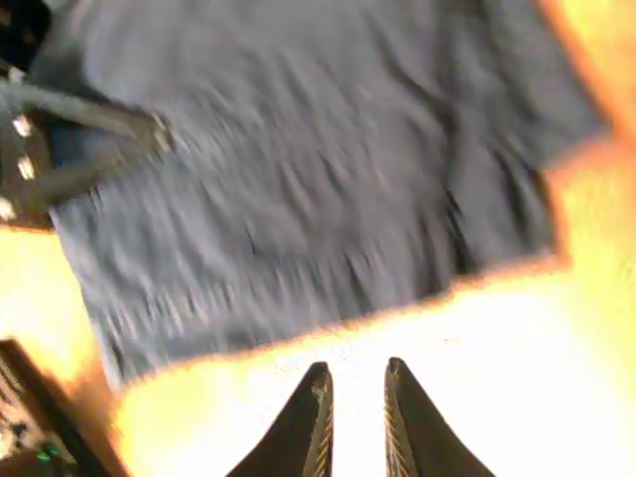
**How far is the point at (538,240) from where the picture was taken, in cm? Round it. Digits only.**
21

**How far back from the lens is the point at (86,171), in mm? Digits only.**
228

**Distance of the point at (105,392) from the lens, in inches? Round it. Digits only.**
16

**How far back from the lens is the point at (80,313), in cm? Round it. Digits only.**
46

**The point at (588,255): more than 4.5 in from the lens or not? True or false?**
true

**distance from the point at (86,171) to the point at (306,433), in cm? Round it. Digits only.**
21

